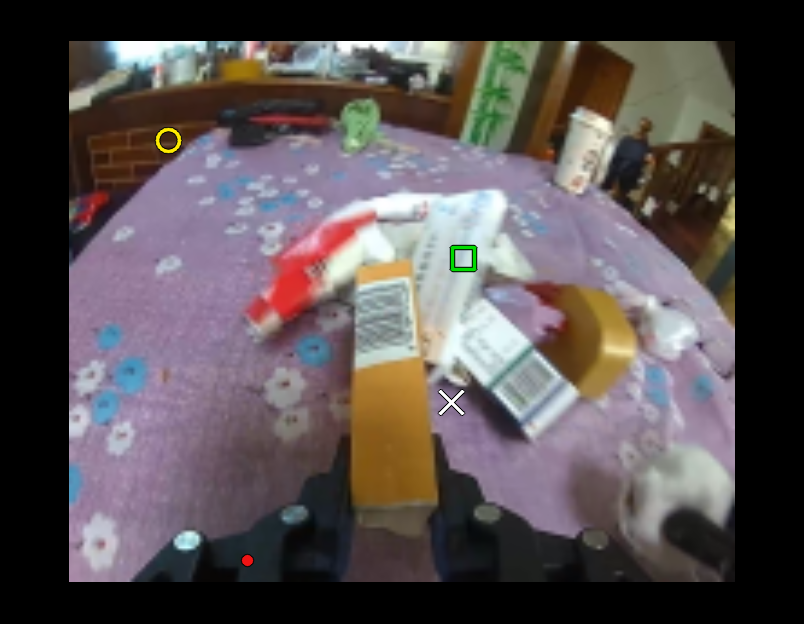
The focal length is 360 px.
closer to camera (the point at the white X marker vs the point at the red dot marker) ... the point at the red dot marker
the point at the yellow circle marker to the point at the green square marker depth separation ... 54.3cm
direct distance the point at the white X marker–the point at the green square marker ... 8.1cm
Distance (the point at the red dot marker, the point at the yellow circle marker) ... 104.4cm
